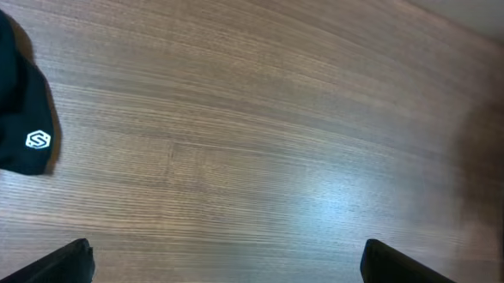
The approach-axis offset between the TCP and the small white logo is 160 millimetres.
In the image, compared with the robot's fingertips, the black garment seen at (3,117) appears higher.
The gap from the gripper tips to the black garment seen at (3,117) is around 253 millimetres.
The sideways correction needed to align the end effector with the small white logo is 172 millimetres left.
